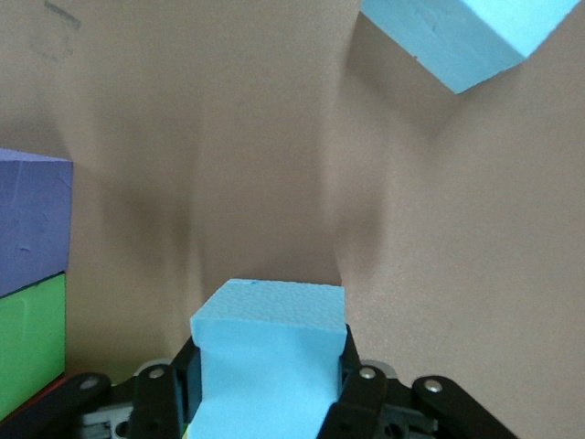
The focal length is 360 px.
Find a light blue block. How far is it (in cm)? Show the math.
Location: (269, 337)
Edges: (201, 358), (338, 362)
Size in the image = √((338 - 201)² + (362 - 358)²) = 137 px
True size ≈ 5.2 cm
Depth = focal length · true size / size in the image = 360 · 5.2 / 137 = 13.7 cm
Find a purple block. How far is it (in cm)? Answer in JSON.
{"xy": [35, 182], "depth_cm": 16.1}
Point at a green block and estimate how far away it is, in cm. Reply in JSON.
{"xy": [33, 311], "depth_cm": 17.4}
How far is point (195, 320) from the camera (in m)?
0.132
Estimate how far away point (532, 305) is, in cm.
18.1
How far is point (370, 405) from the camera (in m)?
0.094
